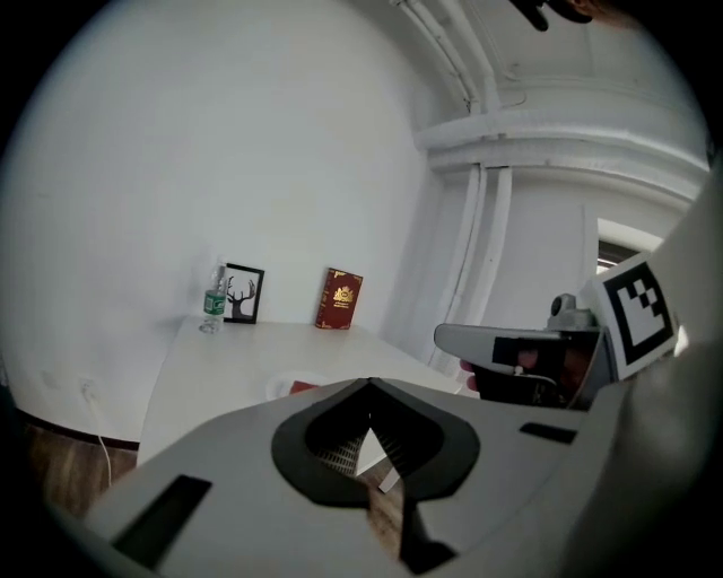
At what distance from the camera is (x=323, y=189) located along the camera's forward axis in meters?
0.614

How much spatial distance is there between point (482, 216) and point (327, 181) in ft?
2.906

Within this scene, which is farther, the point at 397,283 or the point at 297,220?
the point at 397,283

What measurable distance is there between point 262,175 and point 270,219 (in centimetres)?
15.5

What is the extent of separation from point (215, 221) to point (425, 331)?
4.178 ft

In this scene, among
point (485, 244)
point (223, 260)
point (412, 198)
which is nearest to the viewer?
point (223, 260)

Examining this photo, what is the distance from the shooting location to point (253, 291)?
1.770 feet

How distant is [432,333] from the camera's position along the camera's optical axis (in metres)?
0.931

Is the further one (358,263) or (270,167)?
(358,263)

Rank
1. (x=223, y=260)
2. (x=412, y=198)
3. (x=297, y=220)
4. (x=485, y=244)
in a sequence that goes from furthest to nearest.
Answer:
(x=412, y=198) > (x=485, y=244) > (x=297, y=220) > (x=223, y=260)

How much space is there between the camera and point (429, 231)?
3.770ft

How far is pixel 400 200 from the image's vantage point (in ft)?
2.932

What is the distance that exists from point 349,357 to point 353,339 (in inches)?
6.77

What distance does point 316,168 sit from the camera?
57.0 centimetres

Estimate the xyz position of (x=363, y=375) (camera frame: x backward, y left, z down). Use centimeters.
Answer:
(-44.7, -0.2, 23.9)

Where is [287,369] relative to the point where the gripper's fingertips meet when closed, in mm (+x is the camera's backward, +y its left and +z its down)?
(-263, 190, 141)

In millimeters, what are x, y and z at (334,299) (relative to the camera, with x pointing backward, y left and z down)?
(-732, 119, 42)

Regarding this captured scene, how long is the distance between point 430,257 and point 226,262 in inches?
47.99

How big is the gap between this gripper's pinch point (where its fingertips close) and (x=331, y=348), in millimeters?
494

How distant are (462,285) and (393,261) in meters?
0.410

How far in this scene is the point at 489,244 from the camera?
77.0cm

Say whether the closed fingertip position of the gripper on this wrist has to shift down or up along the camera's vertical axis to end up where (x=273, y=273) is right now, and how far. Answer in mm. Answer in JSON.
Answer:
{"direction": "up", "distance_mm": 114}

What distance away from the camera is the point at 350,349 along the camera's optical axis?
1.975ft

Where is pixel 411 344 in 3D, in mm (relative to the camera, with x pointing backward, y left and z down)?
(-1213, -368, 411)

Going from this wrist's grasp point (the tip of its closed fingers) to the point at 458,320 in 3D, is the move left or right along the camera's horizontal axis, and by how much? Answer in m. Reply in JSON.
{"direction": "right", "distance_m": 0.521}

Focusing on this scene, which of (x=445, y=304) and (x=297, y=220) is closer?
(x=297, y=220)

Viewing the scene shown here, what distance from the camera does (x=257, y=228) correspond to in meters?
0.504
